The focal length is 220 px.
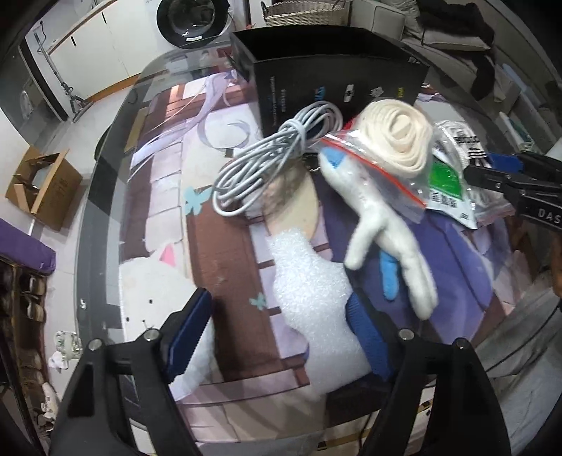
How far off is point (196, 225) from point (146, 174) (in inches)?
3.28

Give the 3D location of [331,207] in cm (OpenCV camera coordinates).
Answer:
(3.6, -1.8, 14.5)

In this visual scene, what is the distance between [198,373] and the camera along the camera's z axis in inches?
4.14

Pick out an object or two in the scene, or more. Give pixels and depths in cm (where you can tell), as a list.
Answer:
- white plush toy (383, 239): 10.9 cm
- open black box (337, 81): 13.4 cm
- cream rolled band (397, 137)
- grey cable coil (274, 158)
- cardboard box (42, 189)

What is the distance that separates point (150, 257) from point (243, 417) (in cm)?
12.5

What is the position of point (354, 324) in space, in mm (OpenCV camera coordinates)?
(37, 45, 95)

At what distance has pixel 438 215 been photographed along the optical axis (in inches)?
5.54

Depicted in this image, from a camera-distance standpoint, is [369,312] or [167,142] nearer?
[369,312]

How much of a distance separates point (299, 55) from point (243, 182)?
0.658ft

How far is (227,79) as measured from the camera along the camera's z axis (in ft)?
0.728

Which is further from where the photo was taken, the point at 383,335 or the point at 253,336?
the point at 253,336

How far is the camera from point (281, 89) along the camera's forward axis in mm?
131

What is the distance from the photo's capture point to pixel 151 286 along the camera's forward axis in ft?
0.416

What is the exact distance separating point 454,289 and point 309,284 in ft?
0.385

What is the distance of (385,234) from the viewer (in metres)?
0.108

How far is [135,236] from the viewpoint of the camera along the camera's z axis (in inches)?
5.58

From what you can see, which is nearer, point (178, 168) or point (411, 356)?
point (411, 356)

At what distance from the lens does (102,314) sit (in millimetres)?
118
